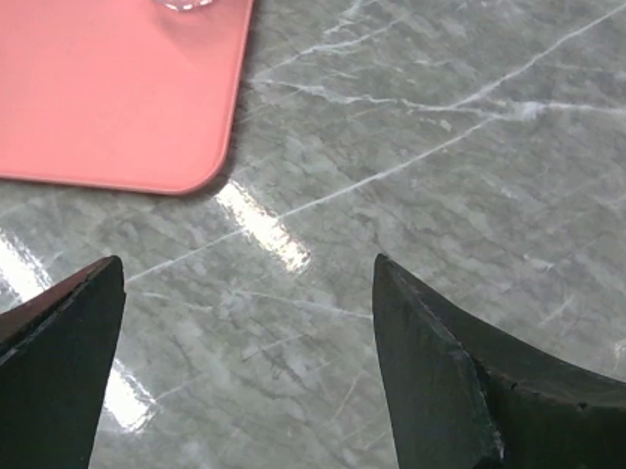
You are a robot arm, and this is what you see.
Input: Next, the distance between the surface at (x=363, y=344) and the surface at (x=224, y=26). I need it in cm. Number only.
Output: 24.5
Input: Report the point-to-point distance between the surface at (x=233, y=223) and the surface at (x=625, y=374). I need it in cm. Number only.
Output: 24.5
Input: What is the distance between the surface at (x=329, y=286) and the surface at (x=191, y=327), measured point to point, in cm? Number only.
Output: 8.9
